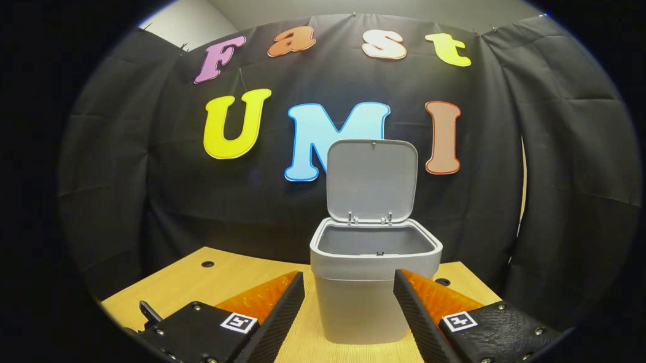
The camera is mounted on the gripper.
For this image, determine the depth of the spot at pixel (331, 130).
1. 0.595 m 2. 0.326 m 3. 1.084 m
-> 1. 0.595 m
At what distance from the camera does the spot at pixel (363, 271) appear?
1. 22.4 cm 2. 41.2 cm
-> 1. 22.4 cm
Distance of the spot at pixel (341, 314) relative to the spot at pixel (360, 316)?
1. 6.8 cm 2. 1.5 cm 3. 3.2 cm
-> 3. 3.2 cm
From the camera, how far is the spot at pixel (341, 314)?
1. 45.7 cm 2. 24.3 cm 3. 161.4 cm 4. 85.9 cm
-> 2. 24.3 cm
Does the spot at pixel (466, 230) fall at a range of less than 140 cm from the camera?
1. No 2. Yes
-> 2. Yes
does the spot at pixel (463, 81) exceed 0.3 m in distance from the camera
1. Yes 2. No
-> 1. Yes
